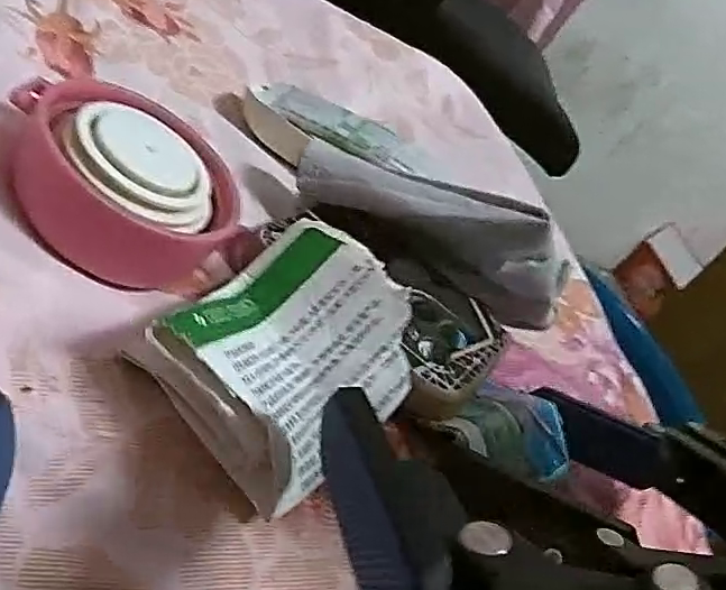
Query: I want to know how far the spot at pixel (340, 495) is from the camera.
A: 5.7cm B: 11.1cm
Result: B
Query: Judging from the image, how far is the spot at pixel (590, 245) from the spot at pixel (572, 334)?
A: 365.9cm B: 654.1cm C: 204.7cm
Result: C
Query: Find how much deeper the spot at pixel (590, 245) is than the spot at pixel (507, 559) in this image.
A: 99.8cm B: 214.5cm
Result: B
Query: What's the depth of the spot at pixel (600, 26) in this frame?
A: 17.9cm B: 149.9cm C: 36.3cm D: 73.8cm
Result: B
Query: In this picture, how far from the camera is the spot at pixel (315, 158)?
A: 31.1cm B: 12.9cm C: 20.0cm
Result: C
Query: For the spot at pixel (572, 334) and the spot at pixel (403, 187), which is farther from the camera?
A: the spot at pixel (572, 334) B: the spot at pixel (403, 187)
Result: A
